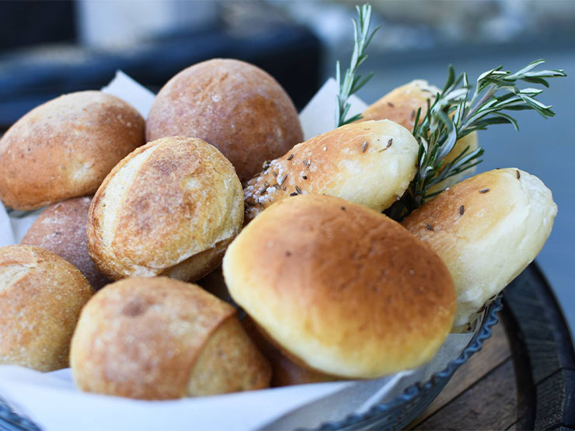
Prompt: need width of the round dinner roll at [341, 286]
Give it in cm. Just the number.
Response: 8.5

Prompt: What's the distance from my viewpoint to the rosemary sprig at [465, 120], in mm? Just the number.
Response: 396

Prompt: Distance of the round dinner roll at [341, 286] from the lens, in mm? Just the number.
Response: 310

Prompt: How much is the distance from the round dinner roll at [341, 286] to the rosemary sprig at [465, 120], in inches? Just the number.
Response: 5.0

